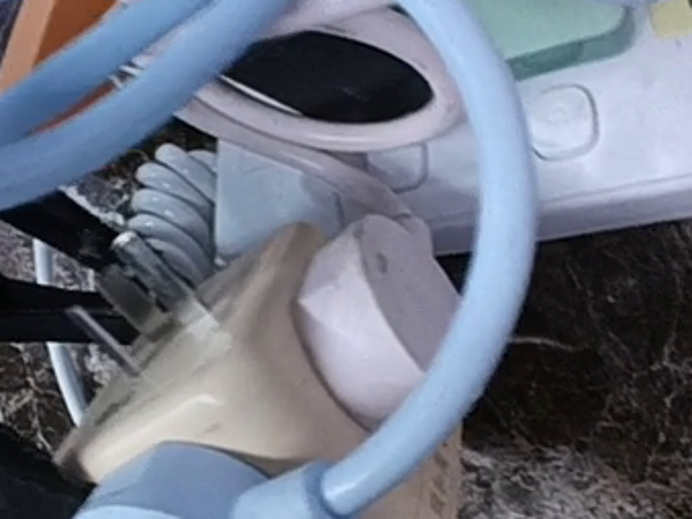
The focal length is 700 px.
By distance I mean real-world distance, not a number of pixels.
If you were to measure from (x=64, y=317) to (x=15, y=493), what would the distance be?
6.6cm

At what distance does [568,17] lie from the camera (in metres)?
0.138

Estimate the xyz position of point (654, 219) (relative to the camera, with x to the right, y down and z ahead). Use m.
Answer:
(0.073, -0.009, 0.156)

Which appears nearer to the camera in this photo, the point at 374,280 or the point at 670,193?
the point at 374,280

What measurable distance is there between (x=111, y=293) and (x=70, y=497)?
4.7 centimetres

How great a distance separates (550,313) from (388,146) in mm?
58

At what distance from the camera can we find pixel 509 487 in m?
0.168

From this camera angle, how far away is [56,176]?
7.9 centimetres

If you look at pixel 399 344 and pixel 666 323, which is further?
pixel 666 323

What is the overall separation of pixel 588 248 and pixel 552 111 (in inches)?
1.53

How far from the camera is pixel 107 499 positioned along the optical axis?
0.096 m

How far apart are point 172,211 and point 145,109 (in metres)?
0.125

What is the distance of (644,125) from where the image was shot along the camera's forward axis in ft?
0.454

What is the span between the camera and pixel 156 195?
208 mm

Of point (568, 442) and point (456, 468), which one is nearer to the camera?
point (456, 468)

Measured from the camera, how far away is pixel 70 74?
0.281 ft

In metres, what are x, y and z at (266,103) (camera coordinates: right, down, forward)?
(-0.019, -0.038, 0.166)

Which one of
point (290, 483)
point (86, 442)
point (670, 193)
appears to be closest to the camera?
point (290, 483)

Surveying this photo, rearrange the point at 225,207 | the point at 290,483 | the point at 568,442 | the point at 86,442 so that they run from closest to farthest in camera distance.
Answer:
1. the point at 290,483
2. the point at 86,442
3. the point at 568,442
4. the point at 225,207

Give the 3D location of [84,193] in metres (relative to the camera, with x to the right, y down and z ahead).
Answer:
(-0.112, -0.029, 0.285)

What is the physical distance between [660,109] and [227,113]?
3.78 inches

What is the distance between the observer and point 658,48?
13.7 cm

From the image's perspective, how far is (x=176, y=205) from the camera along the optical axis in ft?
0.677
